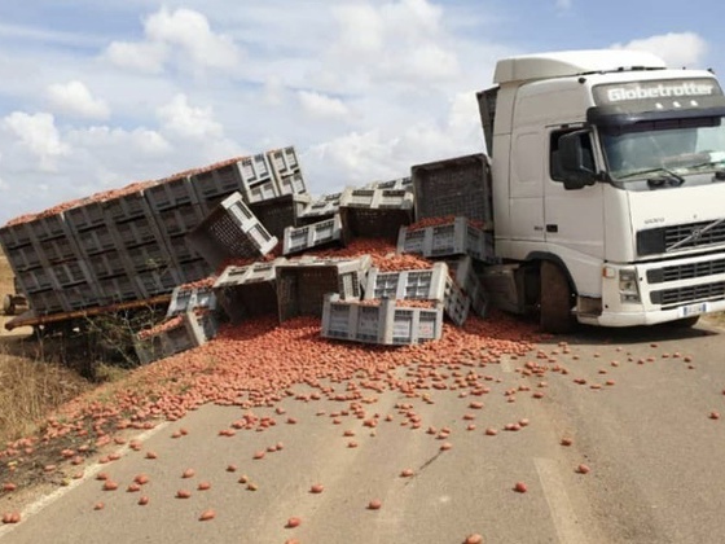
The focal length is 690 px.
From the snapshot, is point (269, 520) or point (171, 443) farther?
point (171, 443)

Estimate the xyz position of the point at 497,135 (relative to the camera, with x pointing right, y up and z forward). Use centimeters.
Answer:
(215, 217, 1099)

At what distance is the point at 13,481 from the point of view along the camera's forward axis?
18.2 feet

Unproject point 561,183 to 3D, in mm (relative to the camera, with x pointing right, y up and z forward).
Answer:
(2843, 1269, 9899)

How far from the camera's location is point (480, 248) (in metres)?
11.3

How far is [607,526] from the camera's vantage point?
4272 millimetres

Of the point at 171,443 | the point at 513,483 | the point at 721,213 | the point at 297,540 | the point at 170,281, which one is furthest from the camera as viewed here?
the point at 170,281

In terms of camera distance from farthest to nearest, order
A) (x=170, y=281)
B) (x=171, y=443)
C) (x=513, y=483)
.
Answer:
1. (x=170, y=281)
2. (x=171, y=443)
3. (x=513, y=483)

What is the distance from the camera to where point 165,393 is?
26.7 feet

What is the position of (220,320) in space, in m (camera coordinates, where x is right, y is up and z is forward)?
(-2.39, -0.82, 11.55)

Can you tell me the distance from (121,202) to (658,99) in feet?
30.9

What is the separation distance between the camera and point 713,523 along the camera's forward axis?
4.28m

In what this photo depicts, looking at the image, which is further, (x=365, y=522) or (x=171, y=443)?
(x=171, y=443)

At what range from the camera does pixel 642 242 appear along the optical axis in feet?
29.8

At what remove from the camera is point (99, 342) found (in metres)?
13.5

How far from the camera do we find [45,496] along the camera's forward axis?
17.0 feet

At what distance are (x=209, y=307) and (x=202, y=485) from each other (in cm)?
649

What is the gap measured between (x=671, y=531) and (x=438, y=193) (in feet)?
28.1

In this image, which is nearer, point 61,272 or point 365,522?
point 365,522

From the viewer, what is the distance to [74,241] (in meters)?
13.6

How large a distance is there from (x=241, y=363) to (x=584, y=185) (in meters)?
5.23

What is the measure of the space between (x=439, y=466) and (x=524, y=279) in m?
5.94

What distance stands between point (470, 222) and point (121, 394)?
20.2 feet
